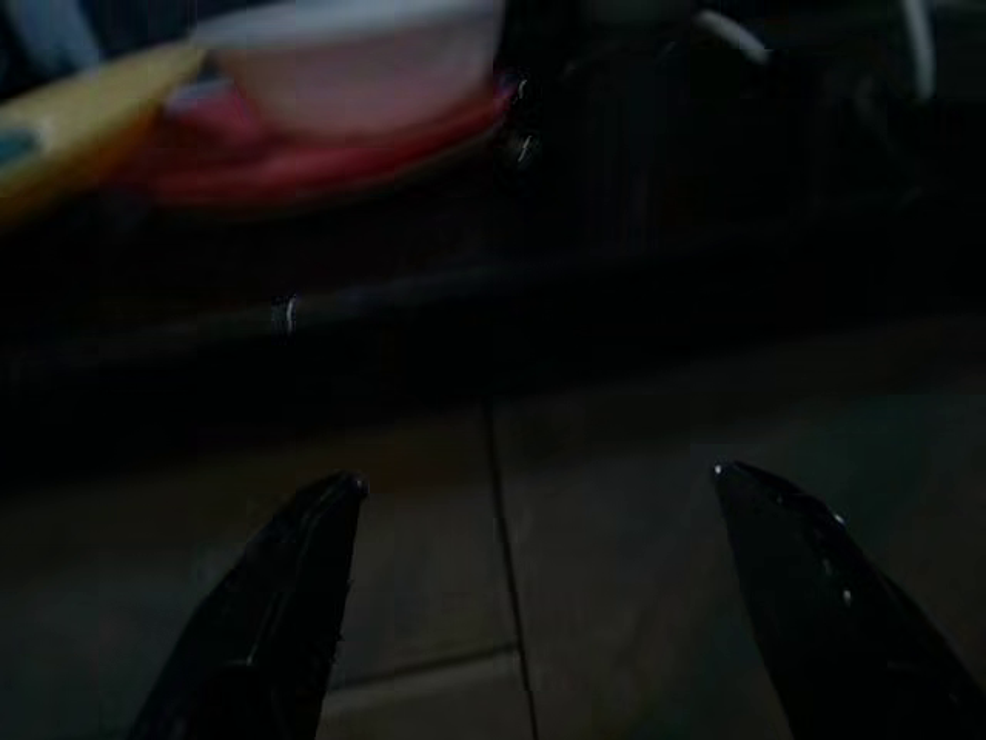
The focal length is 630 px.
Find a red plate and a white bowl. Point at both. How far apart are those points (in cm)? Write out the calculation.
Red plate: at (231, 170), depth ≈ 23.4 cm
White bowl: at (350, 68), depth ≈ 25.5 cm
Gap across the image ≈ 6.2 cm
Depth gap = 25.5 - 23.4 = 2.1 cm
Total distance = √(gap across the image² + depth gap²) = √(6.2² + 2.1²) = 6.5 cm
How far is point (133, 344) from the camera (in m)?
0.18
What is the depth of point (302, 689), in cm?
7.8
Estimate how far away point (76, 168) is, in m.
0.21
